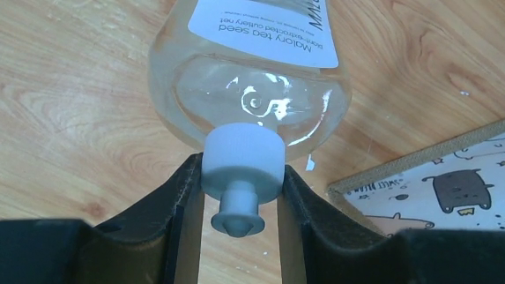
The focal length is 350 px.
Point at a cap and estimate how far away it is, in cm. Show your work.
Pixel: (244, 153)
Edge pixels: (237, 237), (246, 123)
Apparent size = √((246 − 237)² + (237 − 123)²) = 114 px
Actual size ≈ 4.2 cm
Distance = focal length × actual size / apparent size = 350 × 4.2 / 114 = 12.9 cm
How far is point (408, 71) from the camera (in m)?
0.296
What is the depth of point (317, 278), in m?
0.066
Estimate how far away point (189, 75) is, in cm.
14.4
